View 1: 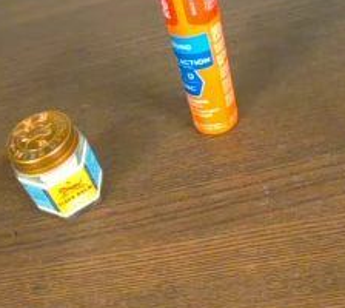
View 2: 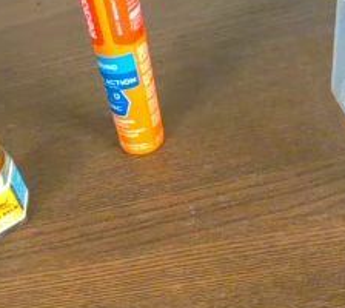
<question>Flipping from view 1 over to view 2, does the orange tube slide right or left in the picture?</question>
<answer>Left.</answer>
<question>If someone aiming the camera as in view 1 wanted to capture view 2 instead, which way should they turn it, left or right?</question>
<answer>Right.</answer>
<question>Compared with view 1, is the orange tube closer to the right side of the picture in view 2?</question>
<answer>No.</answer>
